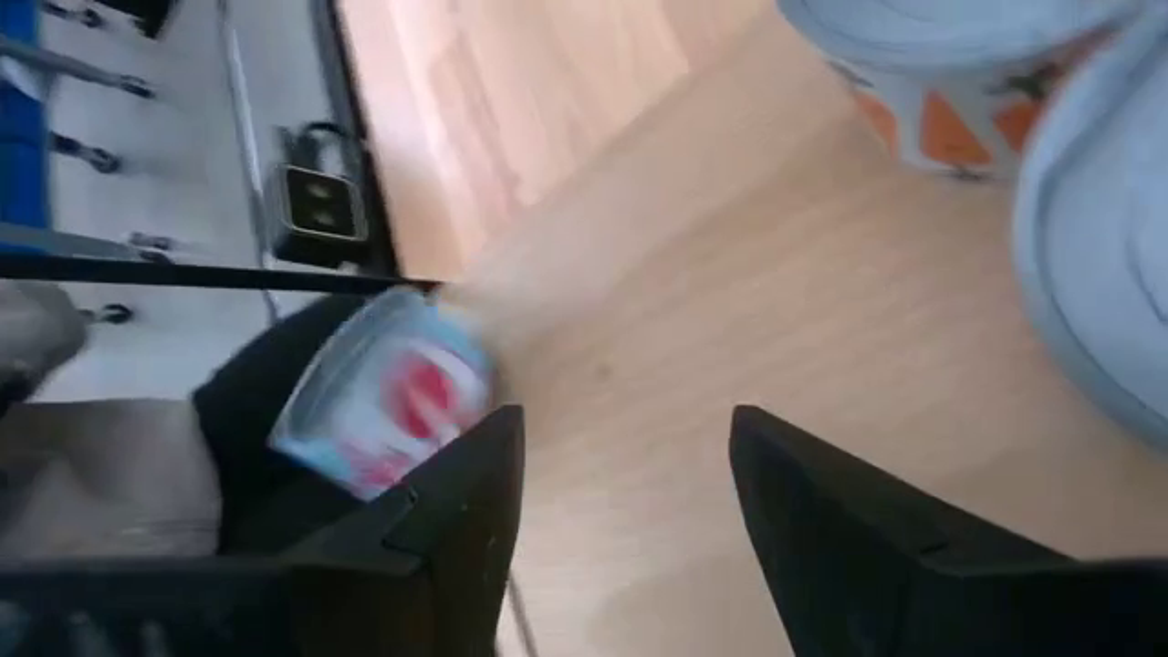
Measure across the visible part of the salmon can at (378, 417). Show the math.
Physical span ≈ 6.6 cm
Edges: (336, 481), (448, 314)
Span in the image = √((448 - 336)² + (481 - 314)²) = 201 px
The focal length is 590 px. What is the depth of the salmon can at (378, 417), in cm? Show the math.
Distance = focal length × physical span / span in the image = 590 × 6.6 / 201 = 19.4 cm
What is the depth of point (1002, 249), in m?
0.122
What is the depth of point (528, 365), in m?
0.202
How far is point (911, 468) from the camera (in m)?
0.129
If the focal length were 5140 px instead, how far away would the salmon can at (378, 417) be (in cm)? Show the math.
Distance = focal length × physical span / span in the image = 5140 × 6.6 / 201 = 168.8 cm
